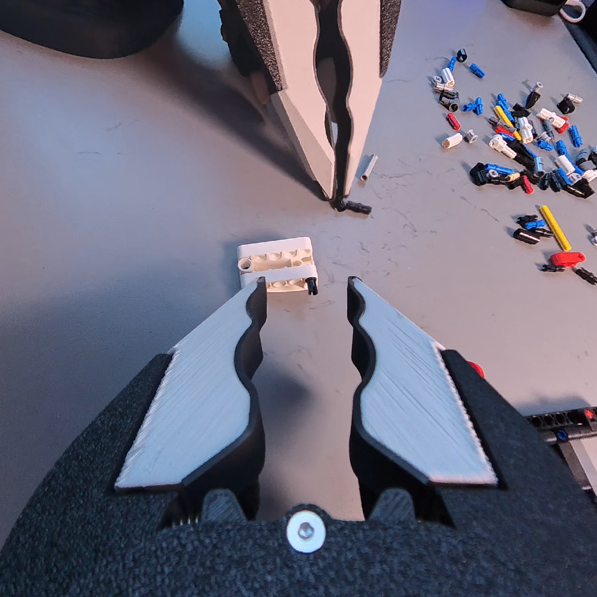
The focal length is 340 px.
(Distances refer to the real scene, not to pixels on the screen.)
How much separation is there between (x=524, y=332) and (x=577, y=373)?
0.04 m

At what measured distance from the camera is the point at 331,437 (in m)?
0.15

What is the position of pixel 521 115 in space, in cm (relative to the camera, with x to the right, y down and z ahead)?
(19.9, -16.1, 30.1)

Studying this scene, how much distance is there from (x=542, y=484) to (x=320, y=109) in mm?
187

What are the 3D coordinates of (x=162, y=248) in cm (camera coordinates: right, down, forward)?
(-7.0, -2.5, 18.0)

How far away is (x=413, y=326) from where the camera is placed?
103mm

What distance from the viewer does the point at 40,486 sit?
0.203 feet

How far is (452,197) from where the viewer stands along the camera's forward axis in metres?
0.24

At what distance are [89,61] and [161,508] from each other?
268mm

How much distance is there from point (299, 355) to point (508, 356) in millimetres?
128

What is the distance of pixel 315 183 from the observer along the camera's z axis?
0.22m

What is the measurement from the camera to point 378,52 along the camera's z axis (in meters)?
0.19

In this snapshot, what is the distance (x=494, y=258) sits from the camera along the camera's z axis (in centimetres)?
22.6

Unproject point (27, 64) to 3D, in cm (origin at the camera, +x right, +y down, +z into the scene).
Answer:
(-15.8, -13.7, 21.1)

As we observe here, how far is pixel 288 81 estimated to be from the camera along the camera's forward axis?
0.571 ft

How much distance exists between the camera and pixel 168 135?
0.694 ft
